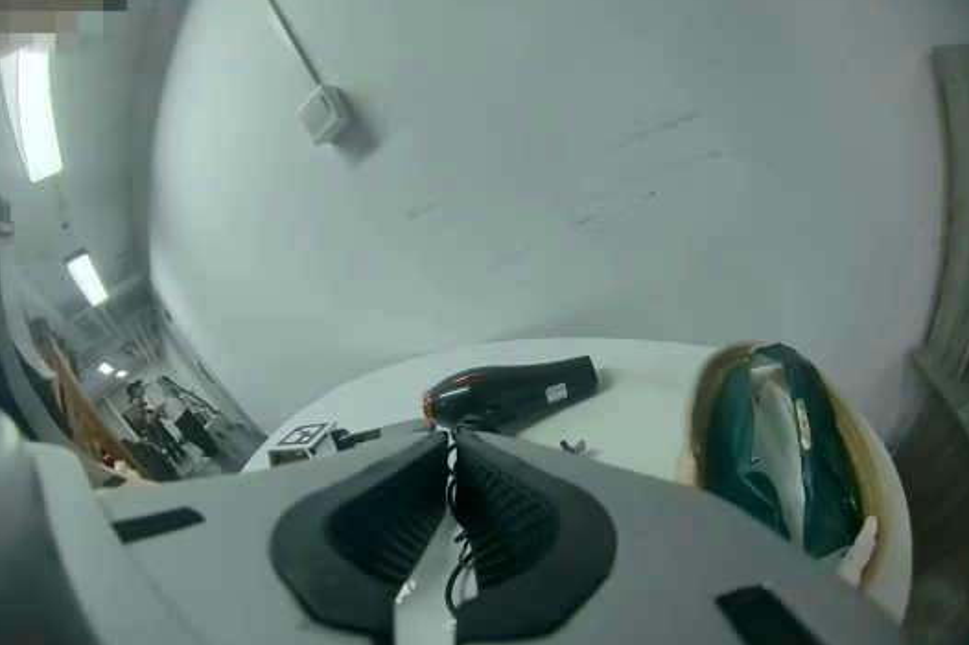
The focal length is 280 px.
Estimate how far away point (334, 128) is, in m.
0.457
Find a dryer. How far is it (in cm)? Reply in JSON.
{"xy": [513, 389], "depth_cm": 35.1}
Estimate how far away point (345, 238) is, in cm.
62.4
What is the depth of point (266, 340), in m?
1.152
